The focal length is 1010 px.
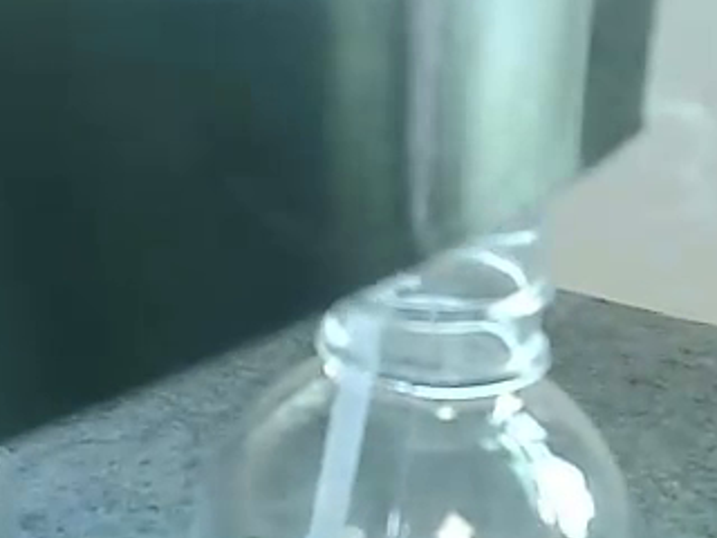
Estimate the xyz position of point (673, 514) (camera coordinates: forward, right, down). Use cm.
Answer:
(33.6, 10.7, 8.3)

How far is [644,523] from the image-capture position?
1.084 feet

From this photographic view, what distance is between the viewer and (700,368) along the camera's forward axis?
423 mm

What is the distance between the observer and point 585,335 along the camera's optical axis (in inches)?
17.63

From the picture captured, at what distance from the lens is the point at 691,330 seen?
454mm

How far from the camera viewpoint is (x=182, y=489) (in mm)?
341

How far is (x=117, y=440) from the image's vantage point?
366 mm

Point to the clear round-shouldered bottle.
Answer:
(404, 467)

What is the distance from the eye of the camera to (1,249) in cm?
3.7

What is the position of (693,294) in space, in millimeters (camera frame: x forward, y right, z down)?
(460, 154, 12)

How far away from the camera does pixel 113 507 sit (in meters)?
0.332
